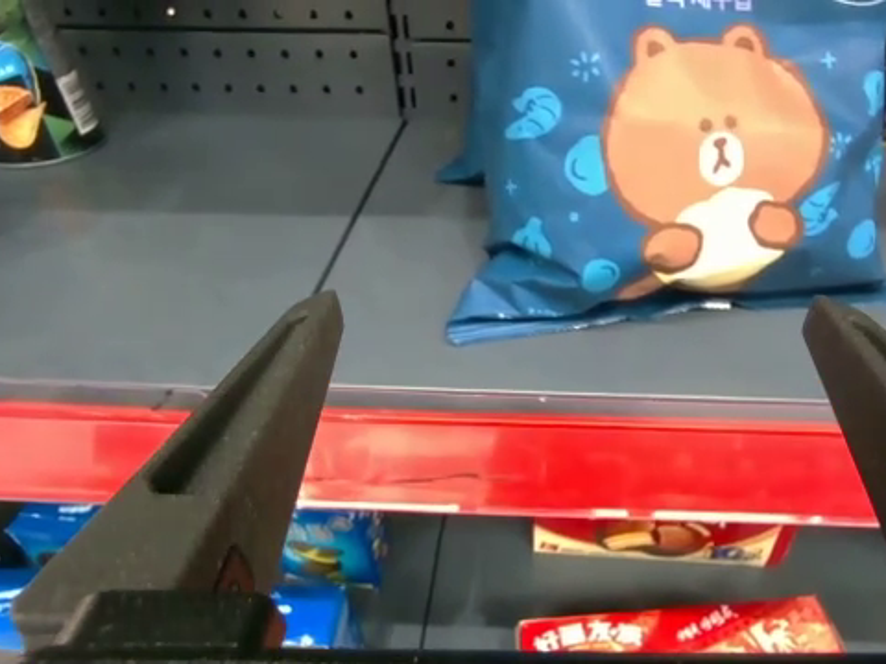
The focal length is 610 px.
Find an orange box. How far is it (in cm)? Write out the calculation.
Location: (752, 545)
Edge pixels: (533, 536), (788, 546)
Apparent size = sqrt((788 - 533)^2 + (546 - 536)^2) = 255 px
True size: about 23.0 cm
Distance = focal length * true size / apparent size = 610 * 23.0 / 255 = 55.0 cm
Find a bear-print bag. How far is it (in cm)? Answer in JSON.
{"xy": [674, 139], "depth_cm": 19.9}
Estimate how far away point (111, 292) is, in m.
0.261
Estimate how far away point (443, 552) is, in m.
0.559
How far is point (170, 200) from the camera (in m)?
0.321
